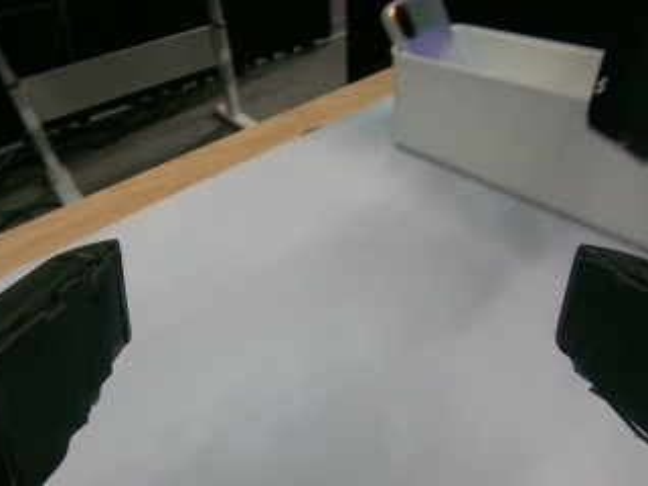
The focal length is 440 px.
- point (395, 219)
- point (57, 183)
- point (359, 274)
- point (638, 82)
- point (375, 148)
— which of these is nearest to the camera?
point (638, 82)

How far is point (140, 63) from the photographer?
1.574 meters

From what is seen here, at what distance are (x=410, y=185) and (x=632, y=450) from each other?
24.6cm

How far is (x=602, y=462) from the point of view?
217 mm

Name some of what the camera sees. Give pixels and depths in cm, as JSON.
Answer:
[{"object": "white bin", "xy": [541, 152], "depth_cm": 33.9}]

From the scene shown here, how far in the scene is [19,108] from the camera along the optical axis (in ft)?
4.422

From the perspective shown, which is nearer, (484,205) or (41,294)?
(41,294)

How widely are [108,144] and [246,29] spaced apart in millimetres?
946

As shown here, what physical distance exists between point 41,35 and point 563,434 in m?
1.876

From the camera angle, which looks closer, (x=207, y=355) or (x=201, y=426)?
(x=201, y=426)

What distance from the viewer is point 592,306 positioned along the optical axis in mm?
85

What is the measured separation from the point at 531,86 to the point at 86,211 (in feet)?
1.333

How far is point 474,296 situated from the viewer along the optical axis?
0.299 meters

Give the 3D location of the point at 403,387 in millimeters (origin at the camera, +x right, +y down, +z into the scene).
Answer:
(45, 82, 251)

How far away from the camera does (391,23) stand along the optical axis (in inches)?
15.17

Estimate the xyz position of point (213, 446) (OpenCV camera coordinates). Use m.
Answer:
(-0.058, 0.107, 0.228)

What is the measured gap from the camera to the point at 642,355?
2.96 inches

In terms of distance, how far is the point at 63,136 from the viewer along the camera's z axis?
6.156 feet
